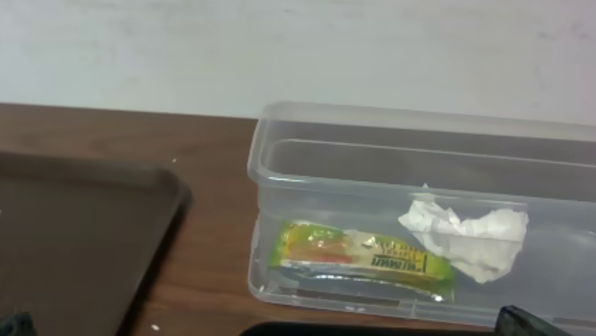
For pixel x=352, y=172 and pixel x=295, y=238, whose distance to the camera is larger?
pixel x=352, y=172
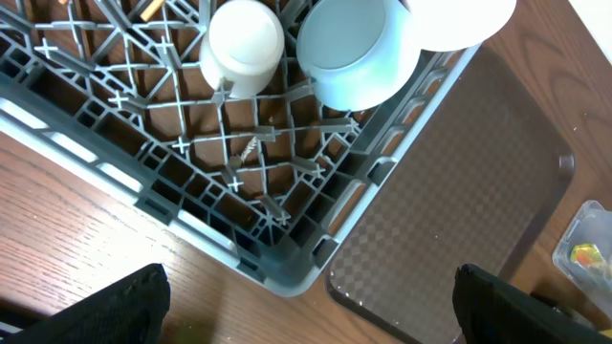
For pixel x=390, y=114 and pixel x=543, y=318, whose distance to the camera is larger?
pixel x=390, y=114
